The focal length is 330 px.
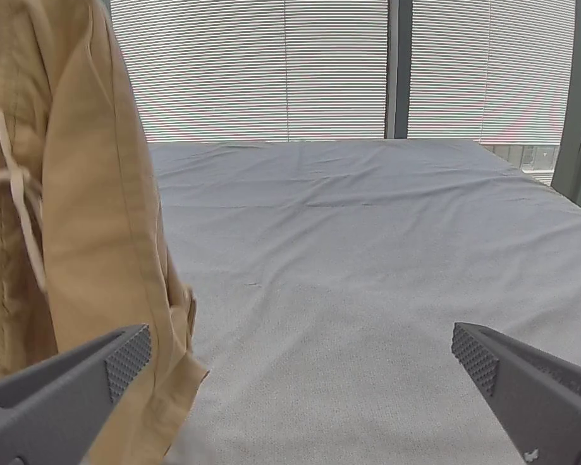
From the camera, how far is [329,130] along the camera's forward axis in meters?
1.533

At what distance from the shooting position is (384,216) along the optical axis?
0.757 meters

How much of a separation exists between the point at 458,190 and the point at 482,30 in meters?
0.934

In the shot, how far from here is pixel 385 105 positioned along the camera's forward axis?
4.795ft

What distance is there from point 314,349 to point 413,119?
1.280m

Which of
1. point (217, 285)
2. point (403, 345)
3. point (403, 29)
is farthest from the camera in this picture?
point (403, 29)

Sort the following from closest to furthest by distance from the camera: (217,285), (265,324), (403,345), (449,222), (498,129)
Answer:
(403,345)
(265,324)
(217,285)
(449,222)
(498,129)

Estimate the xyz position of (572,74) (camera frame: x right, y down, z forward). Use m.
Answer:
(1.366, -0.684, 1.125)

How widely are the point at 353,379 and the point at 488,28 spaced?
1.578 m

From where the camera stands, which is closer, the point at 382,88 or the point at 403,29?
the point at 403,29

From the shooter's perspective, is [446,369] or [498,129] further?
[498,129]

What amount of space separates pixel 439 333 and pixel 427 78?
1264 millimetres

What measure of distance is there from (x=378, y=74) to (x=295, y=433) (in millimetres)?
1495

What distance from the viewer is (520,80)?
126.0 centimetres

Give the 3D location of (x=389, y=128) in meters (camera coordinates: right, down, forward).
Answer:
(0.472, -0.481, 1.457)

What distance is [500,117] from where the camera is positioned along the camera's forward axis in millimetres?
1356

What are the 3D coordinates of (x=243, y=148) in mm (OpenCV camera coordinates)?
(-199, -344, 1318)

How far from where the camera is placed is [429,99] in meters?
1.342

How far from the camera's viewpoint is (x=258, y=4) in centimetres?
123.9

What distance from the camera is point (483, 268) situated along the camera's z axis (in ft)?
1.824

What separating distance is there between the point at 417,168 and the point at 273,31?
2.968 ft

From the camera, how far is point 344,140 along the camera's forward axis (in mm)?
1399

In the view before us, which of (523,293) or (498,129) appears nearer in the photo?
(523,293)
